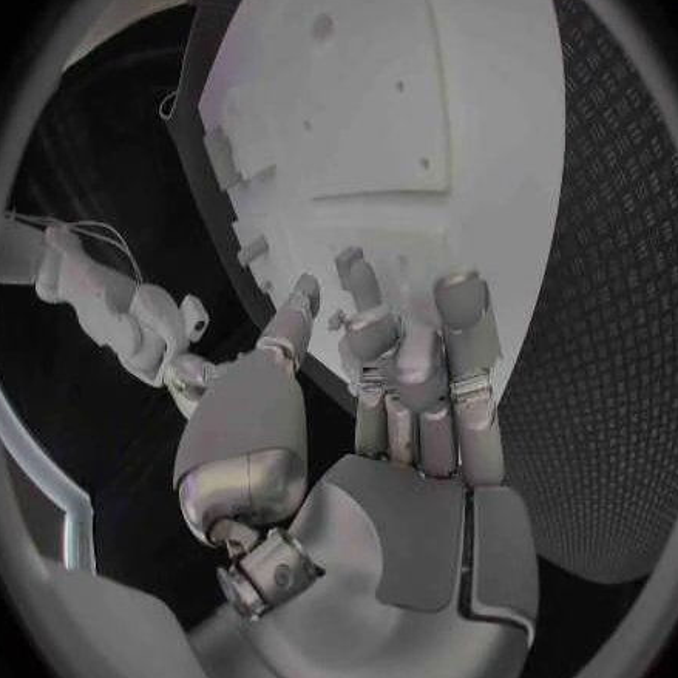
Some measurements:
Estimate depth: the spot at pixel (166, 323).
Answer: 23.5cm
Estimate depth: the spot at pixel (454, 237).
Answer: 9.2cm
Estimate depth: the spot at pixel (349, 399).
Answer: 37.9cm
